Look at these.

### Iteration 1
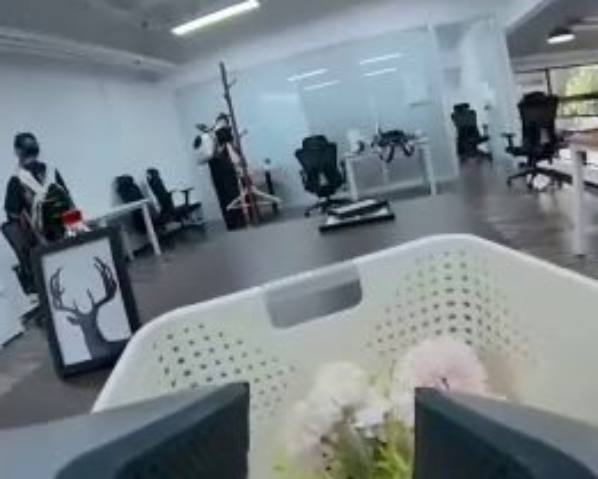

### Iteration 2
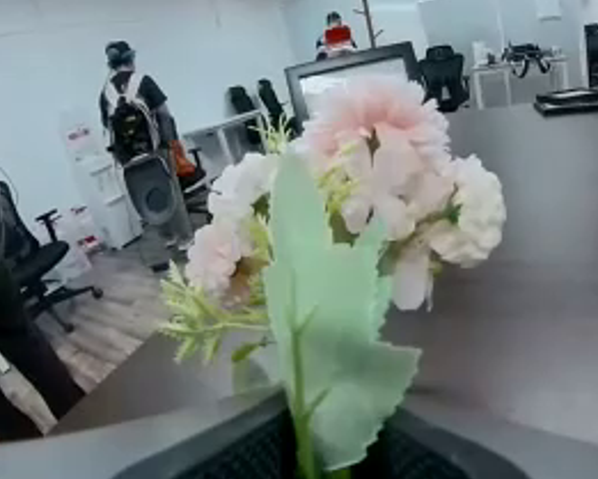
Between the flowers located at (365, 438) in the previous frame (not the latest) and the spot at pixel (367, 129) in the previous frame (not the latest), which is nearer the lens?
the flowers located at (365, 438) in the previous frame (not the latest)
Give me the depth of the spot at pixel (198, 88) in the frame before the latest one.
about 17.5 ft
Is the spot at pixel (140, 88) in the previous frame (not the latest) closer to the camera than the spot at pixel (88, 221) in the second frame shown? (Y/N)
N
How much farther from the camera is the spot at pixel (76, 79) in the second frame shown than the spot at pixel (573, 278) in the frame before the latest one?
9.0 ft
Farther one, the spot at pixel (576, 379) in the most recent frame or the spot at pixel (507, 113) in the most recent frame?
the spot at pixel (507, 113) in the most recent frame
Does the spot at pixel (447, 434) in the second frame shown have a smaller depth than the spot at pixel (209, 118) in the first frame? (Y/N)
Y
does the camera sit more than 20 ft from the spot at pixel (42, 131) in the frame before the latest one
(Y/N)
N
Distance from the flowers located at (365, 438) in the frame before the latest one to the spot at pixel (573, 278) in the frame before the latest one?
about 0.5 ft
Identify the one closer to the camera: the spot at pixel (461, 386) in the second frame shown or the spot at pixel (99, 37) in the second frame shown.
the spot at pixel (461, 386) in the second frame shown
